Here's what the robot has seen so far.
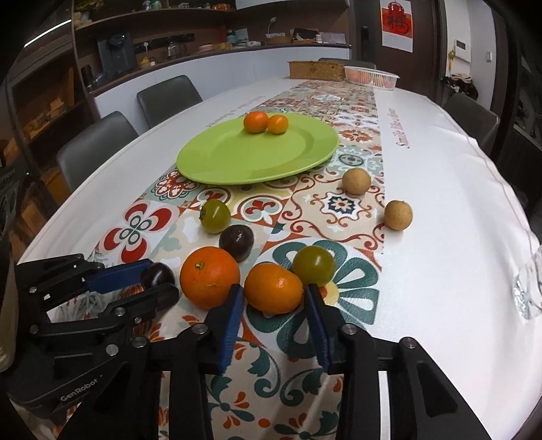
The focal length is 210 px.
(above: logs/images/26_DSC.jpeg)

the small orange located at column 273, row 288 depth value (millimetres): 111
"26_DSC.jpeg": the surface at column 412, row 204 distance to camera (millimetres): 181
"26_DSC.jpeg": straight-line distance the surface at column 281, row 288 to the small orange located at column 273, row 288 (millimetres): 4
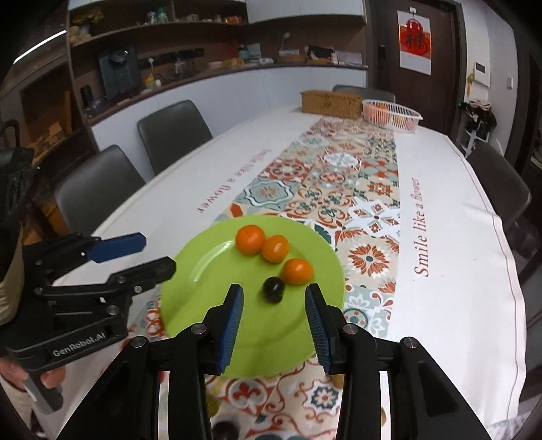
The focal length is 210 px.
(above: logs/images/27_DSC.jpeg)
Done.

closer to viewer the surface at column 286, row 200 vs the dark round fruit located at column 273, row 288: dark round fruit located at column 273, row 288
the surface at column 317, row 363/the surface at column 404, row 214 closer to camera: surface at column 317, row 363
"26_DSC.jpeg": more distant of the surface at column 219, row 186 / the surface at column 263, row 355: surface at column 219, row 186
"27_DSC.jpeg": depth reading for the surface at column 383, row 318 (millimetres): 199
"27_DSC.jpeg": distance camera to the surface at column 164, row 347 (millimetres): 66
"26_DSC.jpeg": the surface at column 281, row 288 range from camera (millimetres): 111
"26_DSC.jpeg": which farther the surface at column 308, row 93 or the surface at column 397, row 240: surface at column 308, row 93
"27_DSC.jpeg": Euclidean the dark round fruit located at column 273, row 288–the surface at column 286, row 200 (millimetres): 188
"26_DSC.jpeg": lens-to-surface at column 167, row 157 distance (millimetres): 308
